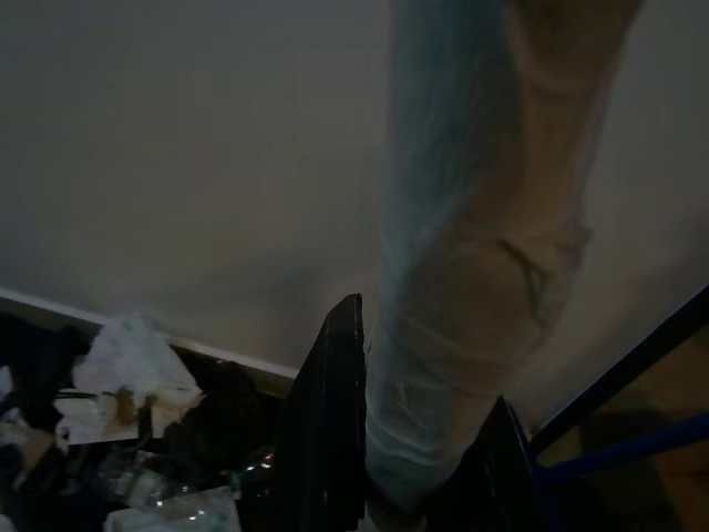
Of the two, the surface at [149, 360] and the pale taped brush handle seen at [476, 278], the one nearest the camera is the pale taped brush handle seen at [476, 278].
The surface at [252, 387] is more remote from the camera than the surface at [387, 478] by 25.1in.
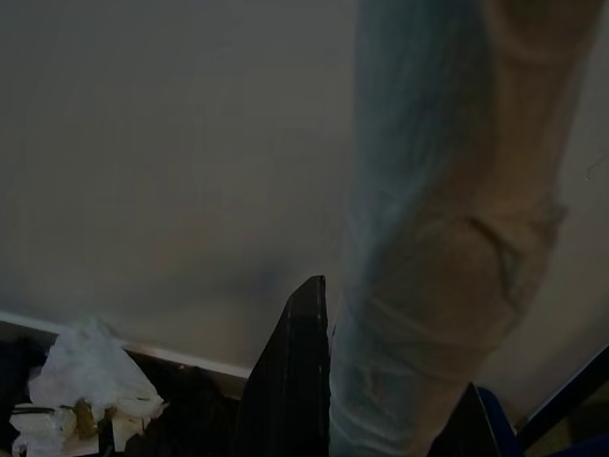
The surface at [255, 141] is more remote from the camera than the taped handle seen at [446, 258] by 13.7in.
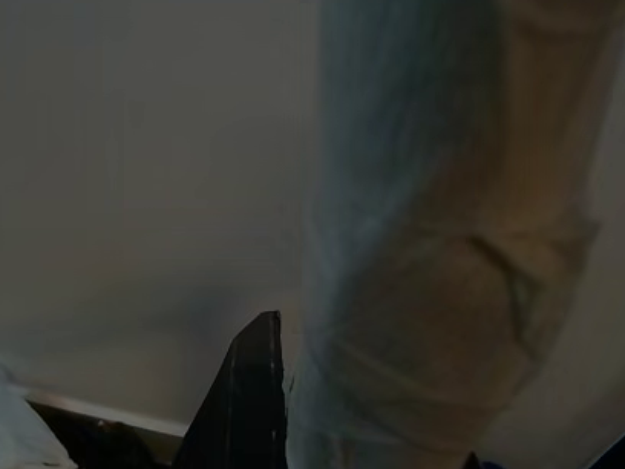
The surface at [66, 432] is more remote from the camera than the surface at [498, 71] by 24.3in.
